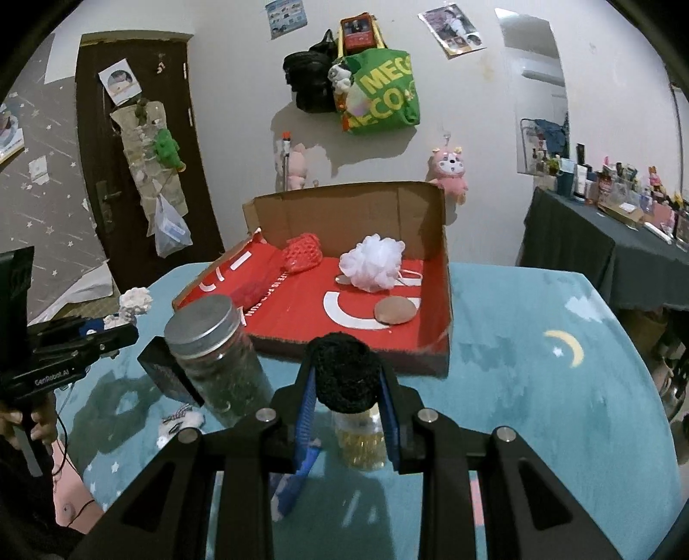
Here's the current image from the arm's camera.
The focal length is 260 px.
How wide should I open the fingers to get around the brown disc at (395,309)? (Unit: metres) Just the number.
0.054
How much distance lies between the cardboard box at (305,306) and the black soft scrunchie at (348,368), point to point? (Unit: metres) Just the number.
0.268
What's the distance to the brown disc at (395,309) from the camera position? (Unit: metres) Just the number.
0.326
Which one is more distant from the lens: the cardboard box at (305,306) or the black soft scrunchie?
cardboard box
